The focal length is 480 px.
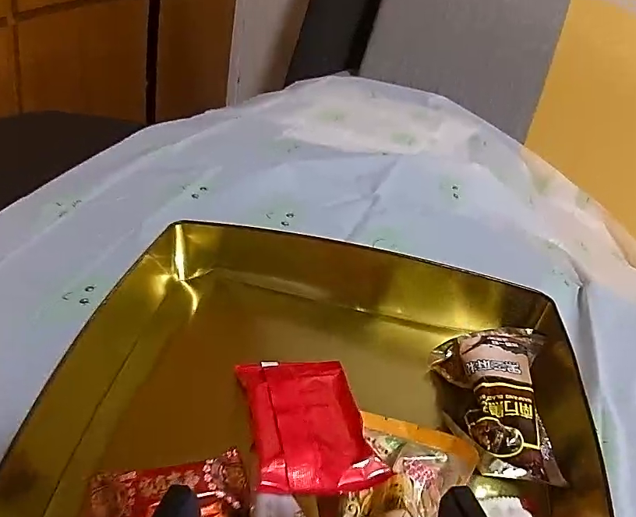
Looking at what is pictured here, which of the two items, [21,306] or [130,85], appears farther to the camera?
[130,85]

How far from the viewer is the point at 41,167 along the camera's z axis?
1.660ft

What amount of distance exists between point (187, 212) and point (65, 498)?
0.283m

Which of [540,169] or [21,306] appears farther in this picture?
[540,169]

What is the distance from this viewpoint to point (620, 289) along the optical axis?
711 mm

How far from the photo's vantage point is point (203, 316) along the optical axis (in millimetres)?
323

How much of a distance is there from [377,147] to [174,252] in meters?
0.398

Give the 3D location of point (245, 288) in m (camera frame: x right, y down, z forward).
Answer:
(-0.054, 0.021, 0.352)

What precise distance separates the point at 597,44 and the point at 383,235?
74.7cm

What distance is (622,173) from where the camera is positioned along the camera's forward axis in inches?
33.01

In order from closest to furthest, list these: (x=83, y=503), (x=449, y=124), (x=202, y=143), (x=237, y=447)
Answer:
(x=83, y=503) < (x=237, y=447) < (x=202, y=143) < (x=449, y=124)

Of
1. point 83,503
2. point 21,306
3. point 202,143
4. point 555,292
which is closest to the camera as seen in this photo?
point 83,503

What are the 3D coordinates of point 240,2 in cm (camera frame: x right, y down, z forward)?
(-23.1, -80.6, 132.5)

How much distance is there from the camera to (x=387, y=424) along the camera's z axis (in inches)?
9.24

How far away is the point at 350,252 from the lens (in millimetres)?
331

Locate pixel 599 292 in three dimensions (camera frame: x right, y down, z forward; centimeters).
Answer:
(29.4, 2.2, 44.0)

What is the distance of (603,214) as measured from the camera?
2.856 ft

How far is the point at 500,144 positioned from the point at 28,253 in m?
0.817

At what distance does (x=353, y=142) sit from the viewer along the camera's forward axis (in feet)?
2.158

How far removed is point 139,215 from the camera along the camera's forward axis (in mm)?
423

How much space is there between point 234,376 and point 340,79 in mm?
813

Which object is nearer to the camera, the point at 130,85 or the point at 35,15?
the point at 35,15

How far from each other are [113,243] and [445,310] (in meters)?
0.274
